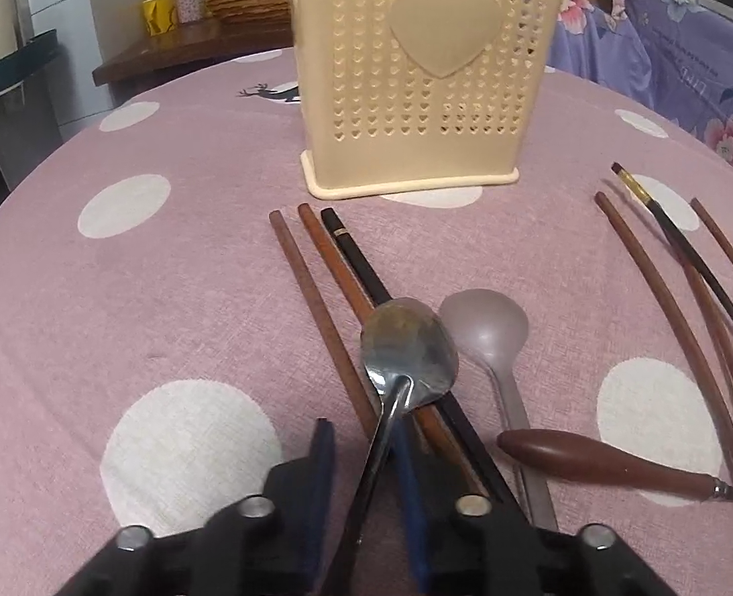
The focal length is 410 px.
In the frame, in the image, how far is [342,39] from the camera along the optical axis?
158mm

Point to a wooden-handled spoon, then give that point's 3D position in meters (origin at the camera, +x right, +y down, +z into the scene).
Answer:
(605, 465), at (0.077, 0.052, 0.107)

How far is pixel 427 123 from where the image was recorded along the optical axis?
20.3 cm

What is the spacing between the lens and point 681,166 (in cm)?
30.4

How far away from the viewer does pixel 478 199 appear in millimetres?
228

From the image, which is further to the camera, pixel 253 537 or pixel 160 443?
pixel 160 443

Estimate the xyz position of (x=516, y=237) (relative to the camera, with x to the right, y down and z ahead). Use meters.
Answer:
(0.078, -0.033, 0.206)

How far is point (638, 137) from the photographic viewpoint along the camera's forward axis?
334 mm

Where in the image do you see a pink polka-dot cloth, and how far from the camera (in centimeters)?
(95, 303), 17.2 centimeters

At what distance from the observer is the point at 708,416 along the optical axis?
13.2 centimetres

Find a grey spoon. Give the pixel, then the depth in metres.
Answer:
(485,331), 0.163 metres

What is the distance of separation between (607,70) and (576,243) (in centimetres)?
73.0

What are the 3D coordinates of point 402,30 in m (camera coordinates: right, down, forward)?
(0.016, -0.122, 0.159)

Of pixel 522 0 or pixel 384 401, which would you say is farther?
pixel 522 0

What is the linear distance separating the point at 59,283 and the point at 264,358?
0.455 feet

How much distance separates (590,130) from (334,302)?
0.32 m

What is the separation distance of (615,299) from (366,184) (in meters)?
0.15

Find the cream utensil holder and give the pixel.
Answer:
(418, 54)

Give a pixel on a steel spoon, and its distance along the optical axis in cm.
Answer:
(404,358), 13.6 cm

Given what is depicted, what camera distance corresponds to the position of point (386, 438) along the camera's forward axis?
0.399 ft

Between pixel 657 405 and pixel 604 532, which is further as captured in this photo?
pixel 657 405

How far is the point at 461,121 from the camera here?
206 millimetres
